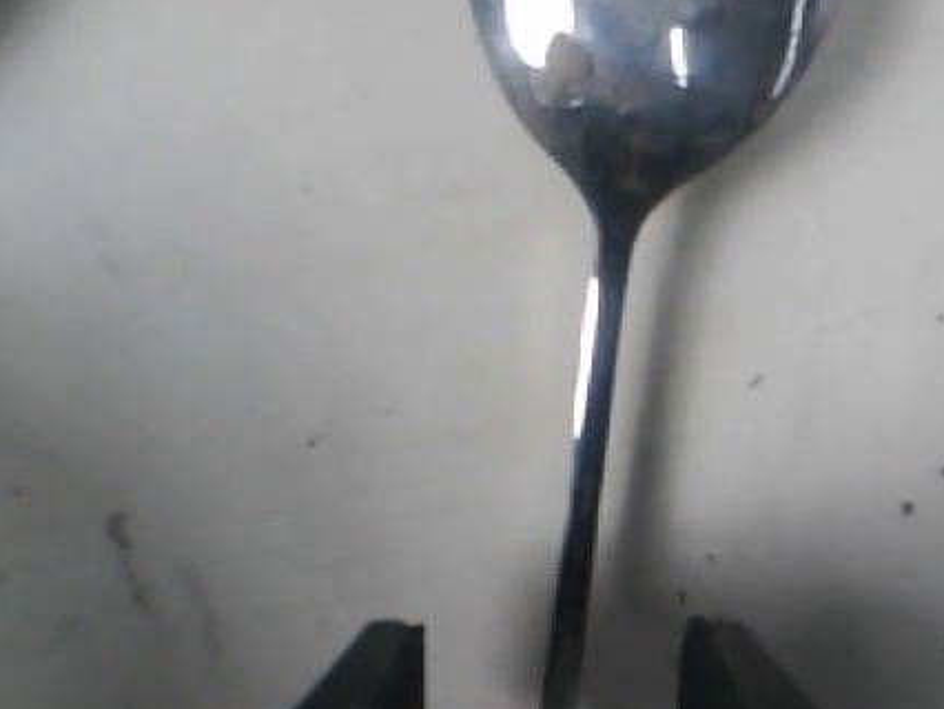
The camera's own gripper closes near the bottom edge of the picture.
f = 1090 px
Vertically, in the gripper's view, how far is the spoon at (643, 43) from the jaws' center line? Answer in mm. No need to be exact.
According to the wrist camera, the spoon at (643, 43) sits relative to the claw's center line at 68 millimeters up.
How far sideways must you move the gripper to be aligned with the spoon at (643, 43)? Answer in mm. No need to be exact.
Measured left/right from the fingertips, the spoon at (643, 43) sits 9 millimeters right.
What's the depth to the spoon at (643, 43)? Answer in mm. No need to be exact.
From the look of it, the spoon at (643, 43) is 107 millimeters from the camera.
